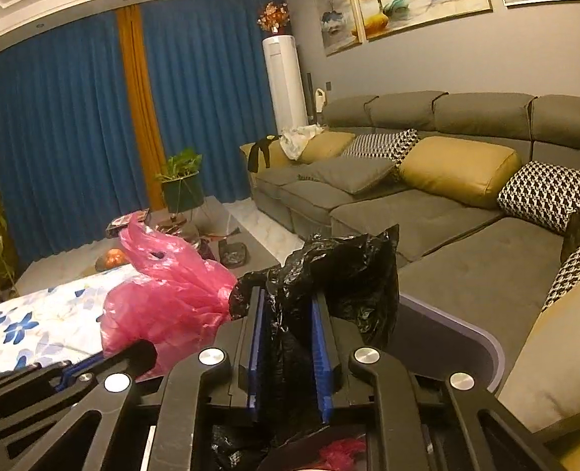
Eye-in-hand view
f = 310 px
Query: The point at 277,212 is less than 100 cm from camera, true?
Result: no
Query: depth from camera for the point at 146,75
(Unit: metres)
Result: 2.658 m or so.
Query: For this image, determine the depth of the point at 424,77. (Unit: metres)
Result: It's about 1.801 m away.
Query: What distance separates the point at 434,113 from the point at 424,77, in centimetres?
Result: It's about 40.5 cm.
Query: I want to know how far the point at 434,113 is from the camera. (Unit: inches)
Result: The point at 434,113 sits about 63.8 in away.
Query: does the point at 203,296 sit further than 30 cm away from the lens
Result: no
